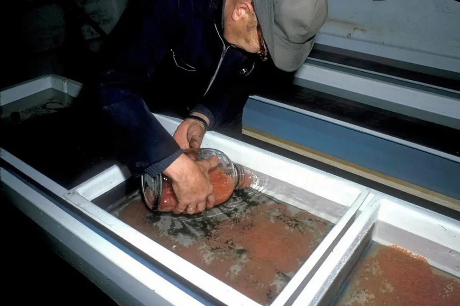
**Question:** I want to know how far the ribbed jacket cuff seen at (162, 164) is from the camera. Use a full sentence.
**Answer:** In camera coordinates, the ribbed jacket cuff seen at (162, 164) has a depth of 99.1 centimeters.

**Question:** Which is at less depth: the point at (135, 194) or the point at (130, 48)? Use a full sentence.
**Answer:** Measured from the camera, the closer of the point at (135, 194) and the point at (130, 48) is the point at (130, 48).

**Question:** Pick the nearer of the glass jar and the point at (311, 20). Use a full sentence.
**Answer:** Comparing how far the glass jar and the point at (311, 20) are from the camera, the nearer is the point at (311, 20).

**Question:** I'm checking: the point at (206, 19) further than 49 centimeters from the camera? Return a boolean.
**Answer:** True

**Question:** Could you work out the distance between the point at (135, 194) and the jacket zipper seen at (219, 61)? Use a full sentence.
**Answer:** The vector from the point at (135, 194) to the jacket zipper seen at (219, 61) has a length of 39.9 centimeters.

**Question:** Estimate depth: the jacket zipper seen at (219, 61). Use a full sentence.
**Answer:** The z-distance from the camera to the jacket zipper seen at (219, 61) is 121.6 centimeters.

